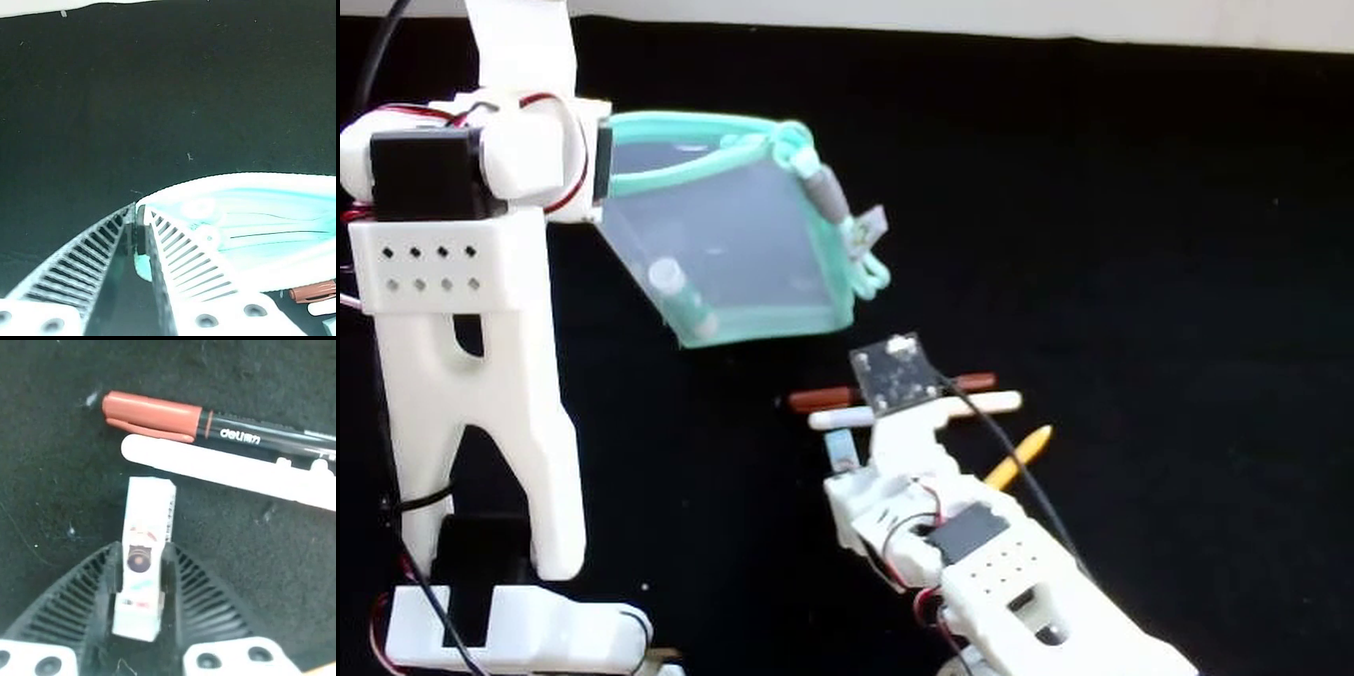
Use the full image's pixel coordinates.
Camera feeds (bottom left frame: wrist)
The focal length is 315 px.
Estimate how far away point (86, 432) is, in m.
0.147
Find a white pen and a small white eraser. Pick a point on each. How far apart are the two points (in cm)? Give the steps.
White pen: at (239, 473), depth ≈ 12.8 cm
Small white eraser: at (148, 508), depth ≈ 12.9 cm
Difference in the image plane ≈ 3.9 cm
Depth difference = 12.9 − 12.8 = 0.1 cm
Straight-line distance = √(difference in the image plane² + depth difference²) = √(3.9² + 0.1²) = 3.9 cm
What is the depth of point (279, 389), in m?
0.138
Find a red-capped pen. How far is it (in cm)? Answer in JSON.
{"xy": [154, 413], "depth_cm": 13.3}
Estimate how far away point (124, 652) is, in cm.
13.5
